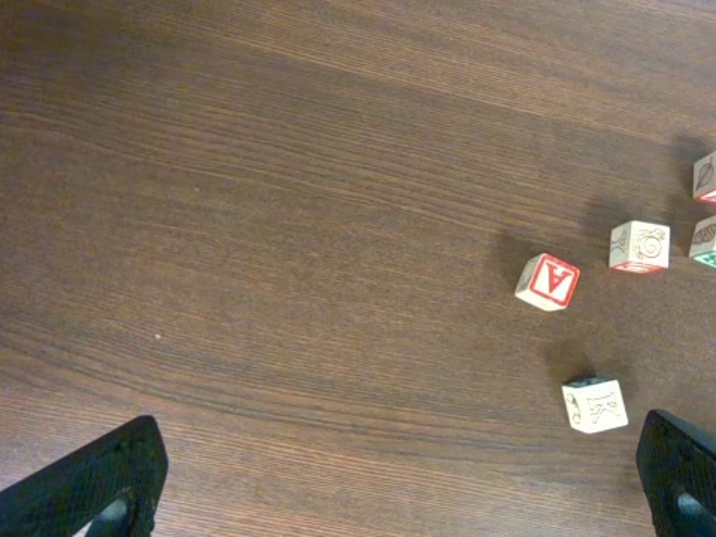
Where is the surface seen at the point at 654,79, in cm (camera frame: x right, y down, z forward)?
(25.1, -16.0, 38.5)

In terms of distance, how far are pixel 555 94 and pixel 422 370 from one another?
24.8cm

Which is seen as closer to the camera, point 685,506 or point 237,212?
point 685,506

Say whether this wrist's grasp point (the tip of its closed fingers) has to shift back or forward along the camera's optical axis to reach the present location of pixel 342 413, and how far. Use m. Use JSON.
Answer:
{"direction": "forward", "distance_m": 0.244}

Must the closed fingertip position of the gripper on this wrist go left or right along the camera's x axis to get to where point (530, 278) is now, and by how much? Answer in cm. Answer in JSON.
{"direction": "right", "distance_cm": 11.2}

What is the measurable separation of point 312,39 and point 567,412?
34.7 centimetres

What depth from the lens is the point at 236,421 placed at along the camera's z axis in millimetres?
338

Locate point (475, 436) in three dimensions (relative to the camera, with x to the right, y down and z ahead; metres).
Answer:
(0.083, 0.119, 0.336)

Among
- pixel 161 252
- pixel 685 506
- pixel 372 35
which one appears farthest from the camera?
pixel 372 35

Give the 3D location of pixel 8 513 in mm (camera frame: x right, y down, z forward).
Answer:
(-43, 31, 64)

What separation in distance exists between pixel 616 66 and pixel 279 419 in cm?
38.9

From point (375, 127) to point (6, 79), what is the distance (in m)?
0.275

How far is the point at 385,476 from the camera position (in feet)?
1.087

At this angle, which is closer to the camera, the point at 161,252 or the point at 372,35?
the point at 161,252

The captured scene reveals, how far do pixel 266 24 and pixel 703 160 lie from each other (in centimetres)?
36.5

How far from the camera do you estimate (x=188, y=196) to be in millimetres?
368

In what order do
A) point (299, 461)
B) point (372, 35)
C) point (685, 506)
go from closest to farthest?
point (685, 506)
point (299, 461)
point (372, 35)

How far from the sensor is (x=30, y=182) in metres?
0.369

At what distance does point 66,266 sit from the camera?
35.8 cm

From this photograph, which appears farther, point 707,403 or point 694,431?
point 707,403

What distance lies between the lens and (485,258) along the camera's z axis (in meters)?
0.359

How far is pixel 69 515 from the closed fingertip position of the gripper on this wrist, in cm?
5.4

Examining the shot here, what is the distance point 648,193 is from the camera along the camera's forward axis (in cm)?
36.8

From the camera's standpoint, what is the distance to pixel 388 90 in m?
0.383

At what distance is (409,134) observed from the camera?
0.376 meters

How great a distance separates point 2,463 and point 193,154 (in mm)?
240

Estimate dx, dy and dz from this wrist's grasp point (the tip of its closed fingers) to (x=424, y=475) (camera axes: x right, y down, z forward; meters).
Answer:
(0.038, 0.109, 0.237)
